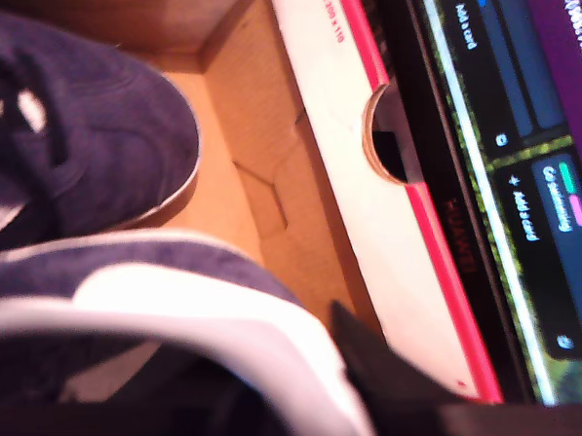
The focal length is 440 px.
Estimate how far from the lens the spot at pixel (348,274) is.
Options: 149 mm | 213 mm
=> 213 mm
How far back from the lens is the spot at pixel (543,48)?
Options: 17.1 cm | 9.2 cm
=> 17.1 cm
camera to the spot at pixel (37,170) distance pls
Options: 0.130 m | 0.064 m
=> 0.130 m
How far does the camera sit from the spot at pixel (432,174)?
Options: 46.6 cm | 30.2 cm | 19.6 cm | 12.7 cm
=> 19.6 cm
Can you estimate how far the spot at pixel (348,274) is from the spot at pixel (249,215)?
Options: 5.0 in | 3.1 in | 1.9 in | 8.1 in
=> 3.1 in
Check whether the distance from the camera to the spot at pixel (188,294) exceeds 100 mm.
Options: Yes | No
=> No
